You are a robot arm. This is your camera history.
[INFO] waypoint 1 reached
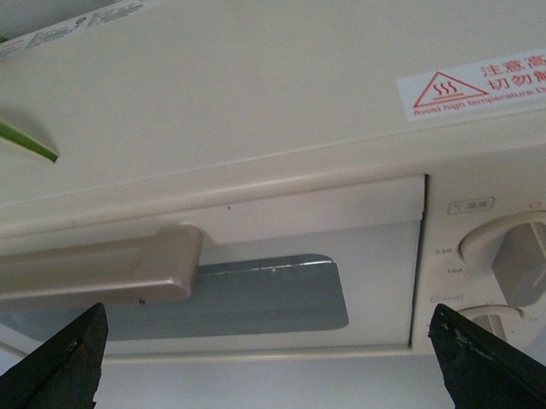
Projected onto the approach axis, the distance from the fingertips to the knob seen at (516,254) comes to 35 mm.
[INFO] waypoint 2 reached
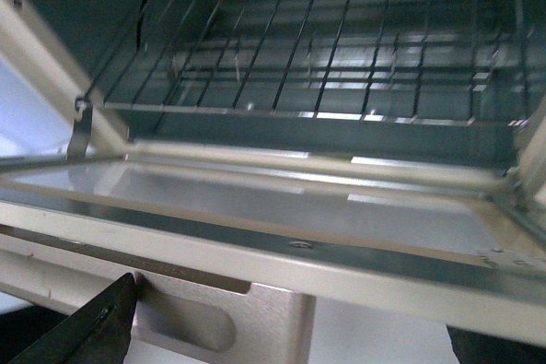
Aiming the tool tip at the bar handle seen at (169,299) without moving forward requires 29 mm to the left and 1 mm down.
